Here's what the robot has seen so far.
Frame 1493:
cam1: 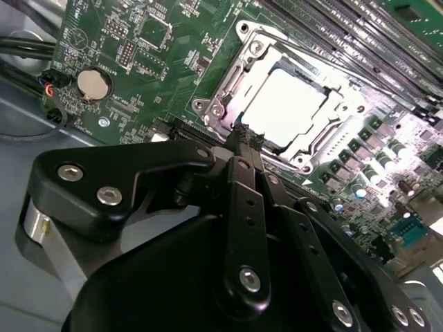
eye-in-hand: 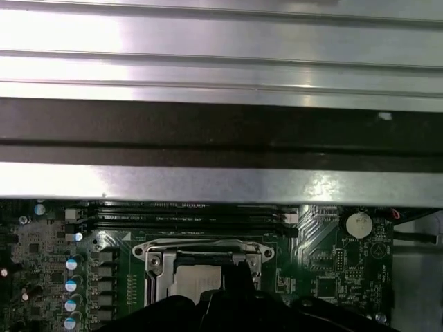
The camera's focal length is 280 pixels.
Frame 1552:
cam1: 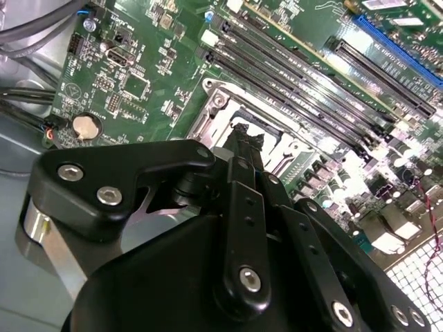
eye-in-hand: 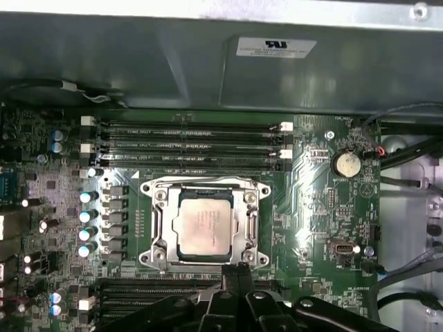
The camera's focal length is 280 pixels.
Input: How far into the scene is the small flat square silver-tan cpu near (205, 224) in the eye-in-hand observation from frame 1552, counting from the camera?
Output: 0.210 m.
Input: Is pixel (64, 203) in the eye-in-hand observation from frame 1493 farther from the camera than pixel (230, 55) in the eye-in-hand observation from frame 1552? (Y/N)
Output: Y.
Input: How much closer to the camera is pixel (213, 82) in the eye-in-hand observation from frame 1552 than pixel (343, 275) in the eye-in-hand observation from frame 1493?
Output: 0.047 m.
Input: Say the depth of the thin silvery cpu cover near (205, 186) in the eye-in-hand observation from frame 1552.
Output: 0.216 m.
